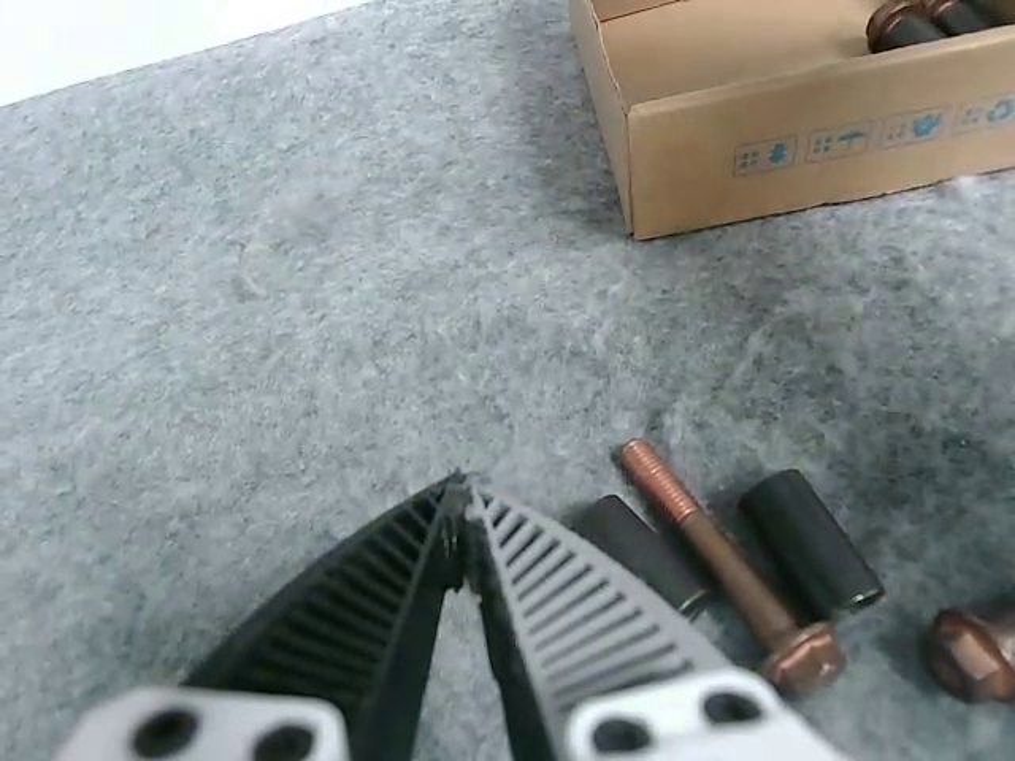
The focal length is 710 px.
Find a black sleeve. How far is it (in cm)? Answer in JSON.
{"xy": [641, 550], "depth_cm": 17.2}
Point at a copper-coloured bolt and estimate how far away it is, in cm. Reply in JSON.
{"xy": [722, 568], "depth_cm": 17.1}
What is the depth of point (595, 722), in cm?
7.3
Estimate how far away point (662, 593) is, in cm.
16.5
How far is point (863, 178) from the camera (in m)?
0.23
